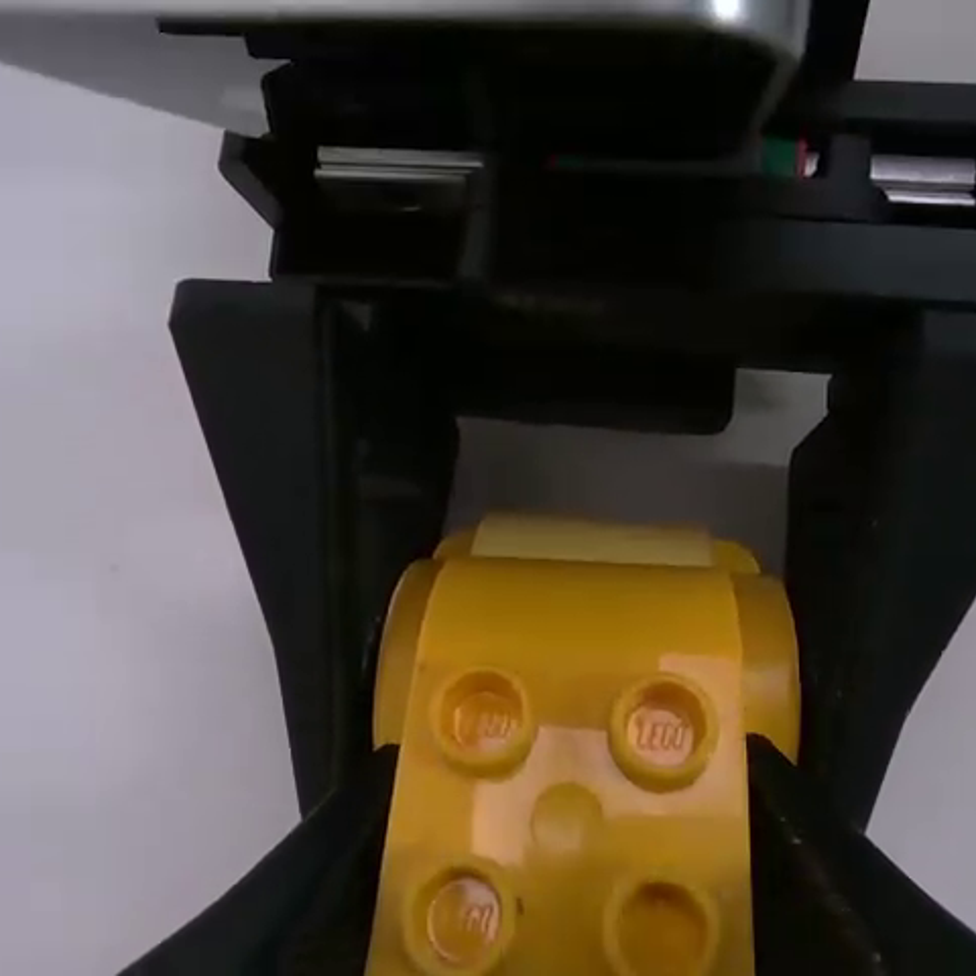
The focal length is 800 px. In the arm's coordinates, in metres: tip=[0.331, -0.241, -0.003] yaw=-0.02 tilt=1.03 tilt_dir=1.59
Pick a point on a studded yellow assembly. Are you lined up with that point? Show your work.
Studded yellow assembly: at (572, 816)
Spot straight below the gripper: (572, 783)
Gap right in the picture ≈ 0.001 m
Gap up in the picture ≈ -0.006 m
Picture right, in the arm's axes = (cos(yaw), sin(yaw)) = (cos(-0.02), sin(-0.02)) = (1.000, -0.020)
Picture up, in the arm's axes = (-sin(yaw), cos(yaw)) = (0.020, 1.000)
Move = gap right × picture right + gap up × picture up = 0.001 × (1.000, -0.020) + (-0.006) × (0.020, 1.000) = (0.001, -0.006) m
Goal = tip + move = (0.331, -0.241) + (0.001, -0.006) = (0.332, -0.247) m
Distance to move = √(0.001² + (-0.006)²) = 0.006 m
Lined up (within 0.02 m)? 0.006 < 0.02, so yes
